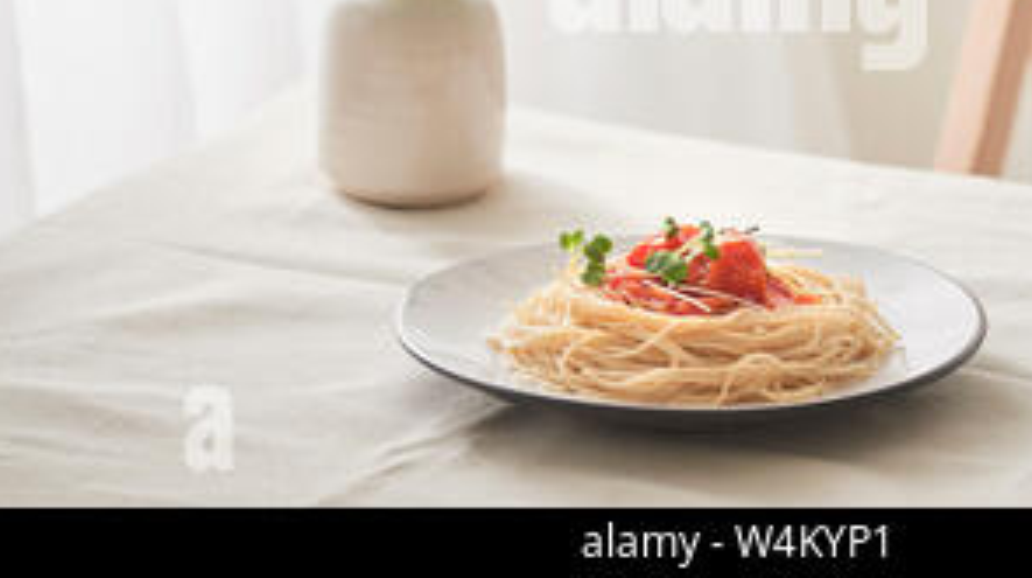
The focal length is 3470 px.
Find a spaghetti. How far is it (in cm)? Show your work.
Location: (694, 324)
Endpoints: (509, 320), (893, 334)
Apparent size = √((893 - 509)² + (334 - 320)²) = 384 px
Physical size ≈ 17.0 cm
Distance from the camera = focal length · physical size / apparent size = 3470 · 17.0 / 384 = 153.6 cm
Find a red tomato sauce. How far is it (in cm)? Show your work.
Location: (701, 278)
Endpoints: (610, 271), (813, 299)
Apparent size = √((813 - 610)² + (299 - 271)²) = 205 px
Physical size ≈ 9.2 cm
Distance from the camera = focal length · physical size / apparent size = 3470 · 9.2 / 205 = 155.7 cm
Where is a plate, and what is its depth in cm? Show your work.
Location: (509, 278)
Endpoints: (397, 327), (984, 327)
Apparent size = 984 - 397 = 587 px
Physical size ≈ 27.1 cm
Distance from the camera = focal length · physical size / apparent size = 3470 · 27.1 / 587 = 160.2 cm
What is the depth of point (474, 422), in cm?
152.1
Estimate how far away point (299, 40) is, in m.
2.340
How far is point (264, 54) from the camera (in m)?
2.295
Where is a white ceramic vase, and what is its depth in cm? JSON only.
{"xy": [411, 78], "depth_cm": 177.5}
